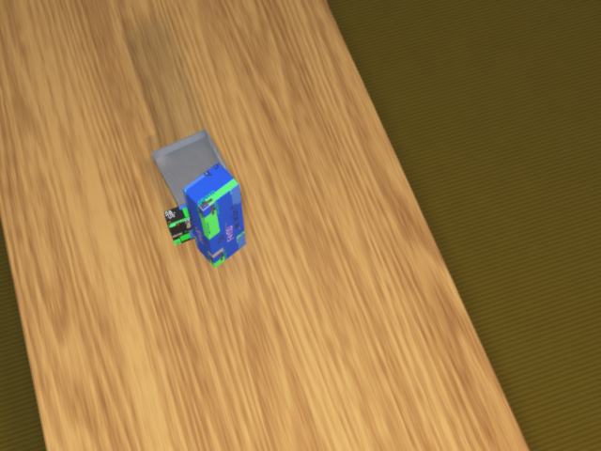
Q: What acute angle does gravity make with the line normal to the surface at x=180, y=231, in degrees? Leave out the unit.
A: 90
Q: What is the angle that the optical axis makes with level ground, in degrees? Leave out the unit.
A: 65
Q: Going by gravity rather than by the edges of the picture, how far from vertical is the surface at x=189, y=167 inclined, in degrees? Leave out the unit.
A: 90
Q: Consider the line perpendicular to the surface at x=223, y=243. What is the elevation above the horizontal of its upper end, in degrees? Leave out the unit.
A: 0
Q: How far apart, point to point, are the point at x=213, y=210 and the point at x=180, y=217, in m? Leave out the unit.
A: 0.104
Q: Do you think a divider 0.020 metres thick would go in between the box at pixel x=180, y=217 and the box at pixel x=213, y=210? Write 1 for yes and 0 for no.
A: 0
